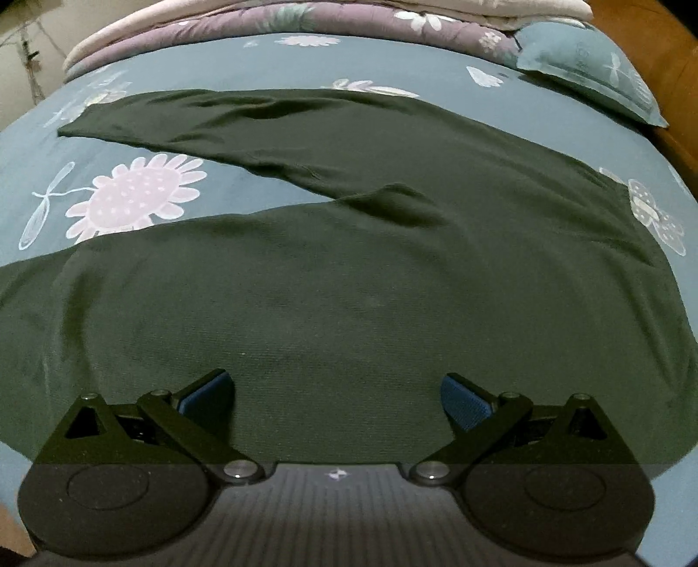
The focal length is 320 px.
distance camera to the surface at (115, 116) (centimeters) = 32.3
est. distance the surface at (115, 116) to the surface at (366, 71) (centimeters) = 37.4
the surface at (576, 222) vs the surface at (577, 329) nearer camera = surface at (577, 329)
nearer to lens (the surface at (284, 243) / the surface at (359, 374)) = surface at (359, 374)
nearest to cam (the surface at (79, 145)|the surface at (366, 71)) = surface at (79, 145)
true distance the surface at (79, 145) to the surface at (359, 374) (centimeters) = 44.8
